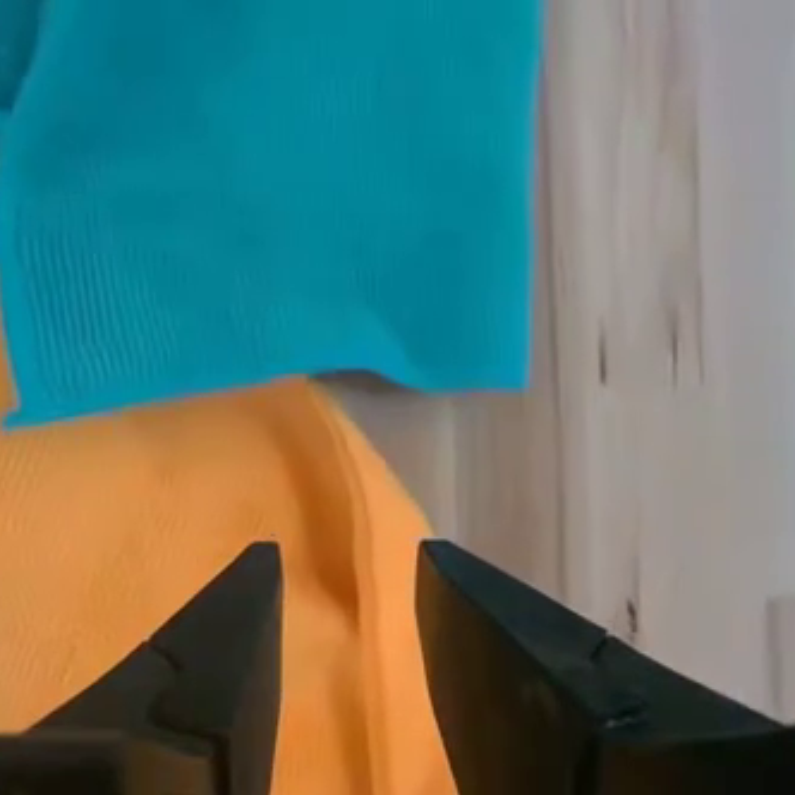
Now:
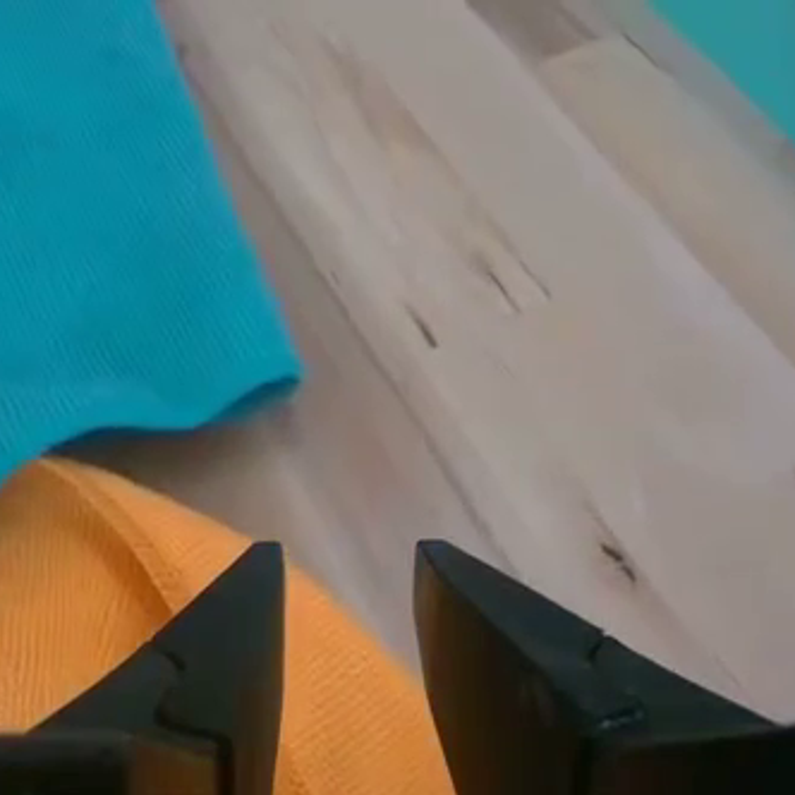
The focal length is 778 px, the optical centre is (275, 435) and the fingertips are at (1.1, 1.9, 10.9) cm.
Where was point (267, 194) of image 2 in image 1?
[546, 149]
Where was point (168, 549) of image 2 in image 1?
[372, 508]
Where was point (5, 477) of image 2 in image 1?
[260, 381]
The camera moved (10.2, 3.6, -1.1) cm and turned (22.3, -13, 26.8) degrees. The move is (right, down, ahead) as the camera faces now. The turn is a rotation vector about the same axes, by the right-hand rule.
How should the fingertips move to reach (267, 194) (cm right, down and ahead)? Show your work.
Match in image 1: (546, 149)
Lens distortion: small
Corrected for the turn = (546, 149) rotated by (-22.3, 13, -26.8) degrees = (627, 314)
Parallax in x = 627 - 267 = 360 px
Pixels from centre = 627 - 275 = 352 px
Depth = (focal length × move right - pixels from centre × move ahead) / parallax = (778 × 10.2 - 352 × (-1.1)) / 360 = (7935.6 - (-387.2)) / 360 = 8322.8 / 360 = 23.1 cm
Right of the camera = (x - centre x) × depth / focal length = (267 - 275) × 23.1 / 778 = -0.2 cm
Down from the camera = (y - centre y) × depth / focal length = (194 - 435) × 23.1 / 778 = -7.2 cm
From the fingertips = (right, down, depth) - fingertips = (-0.2, -7.2, 23.1) - (1.1, 1.9, 10.9) = (-1.3, -9.1, 12.2) cm
If I closed now, would that point be between the fingertips? no
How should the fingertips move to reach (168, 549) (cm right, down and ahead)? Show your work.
Match in image 1: (372, 508)
Lens distortion: small
Corrected for the turn = (372, 508) rotated by (-22.3, 13, -26.8) degrees = (683, 737)
Parallax in x = 683 - 168 = 515 px
Pixels from centre = 683 - 275 = 408 px
Depth = (focal length × move right - pixels from centre × move ahead) / parallax = (778 × 10.2 - 408 × (-1.1)) / 515 = (7935.6 - (-448.8)) / 515 = 8384.4 / 515 = 16.3 cm
Right of the camera = (x - centre x) × depth / focal length = (168 - 275) × 16.3 / 778 = -2.2 cm
Down from the camera = (y - centre y) × depth / focal length = (549 - 435) × 16.3 / 778 = 2.4 cm
From the fingertips = (right, down, depth) - fingertips = (-2.2, 2.4, 16.3) - (1.1, 1.9, 10.9) = (-3.3, 0.5, 5.4) cm
If I closed now, would that point be between the fingertips? no
